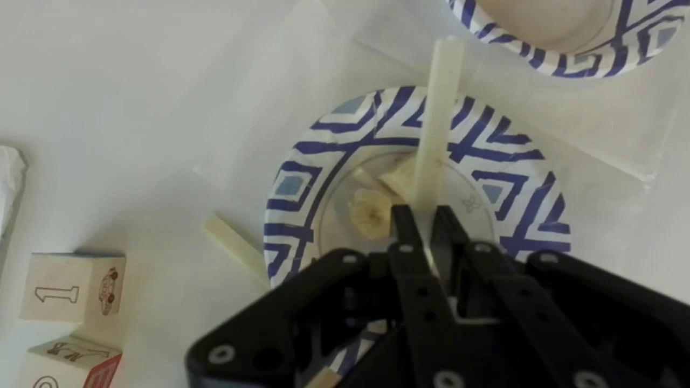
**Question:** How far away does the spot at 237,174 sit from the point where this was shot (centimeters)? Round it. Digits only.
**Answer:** 23

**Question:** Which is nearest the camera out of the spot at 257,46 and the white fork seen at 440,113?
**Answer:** white fork seen at 440,113

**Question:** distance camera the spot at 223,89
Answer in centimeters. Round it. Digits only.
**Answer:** 23

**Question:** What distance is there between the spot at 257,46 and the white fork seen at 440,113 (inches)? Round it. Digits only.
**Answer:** 5

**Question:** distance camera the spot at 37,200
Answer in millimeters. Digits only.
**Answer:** 217

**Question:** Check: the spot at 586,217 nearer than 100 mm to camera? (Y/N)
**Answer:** N

